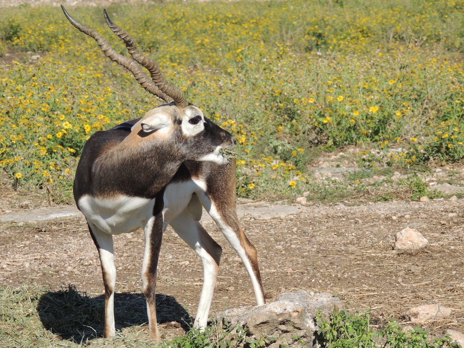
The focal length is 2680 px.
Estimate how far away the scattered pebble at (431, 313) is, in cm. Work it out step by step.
Edges: (406, 315), (451, 310)
True size ≈ 16.0 cm
Apparent size = √((451 - 406)² + (315 - 310)²) = 45 px
Distance from the camera = focal length × true size / apparent size = 2680 × 16.0 / 45 = 952.9 cm
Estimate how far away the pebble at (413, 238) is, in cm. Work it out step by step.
Edges: (395, 241), (427, 241)
True size ≈ 14.2 cm
Apparent size = 427 - 395 = 32 px
Distance from the camera = focal length × true size / apparent size = 2680 × 14.2 / 32 = 1189.2 cm
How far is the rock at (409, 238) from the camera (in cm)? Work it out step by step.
Edges: (395, 242), (428, 242)
True size ≈ 14.4 cm
Apparent size = 428 - 395 = 33 px
Distance from the camera = focal length × true size / apparent size = 2680 × 14.4 / 33 = 1169.5 cm
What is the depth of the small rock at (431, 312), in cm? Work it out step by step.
Edges: (406, 315), (450, 309)
True size ≈ 15.8 cm
Apparent size = √((450 - 406)² + (315 - 309)²) = 44 px
Distance from the camera = focal length × true size / apparent size = 2680 × 15.8 / 44 = 962.4 cm
